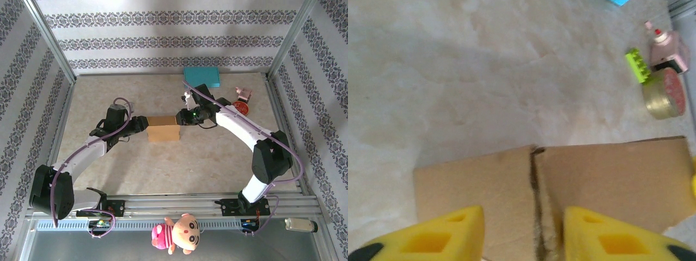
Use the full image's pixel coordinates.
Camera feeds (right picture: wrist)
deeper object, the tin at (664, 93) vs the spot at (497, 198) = The tin at (664, 93).
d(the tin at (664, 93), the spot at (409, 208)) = 0.455m.
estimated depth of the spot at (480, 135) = 0.254m.
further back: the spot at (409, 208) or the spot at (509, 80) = The spot at (509, 80).
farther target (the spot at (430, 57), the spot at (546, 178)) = The spot at (430, 57).
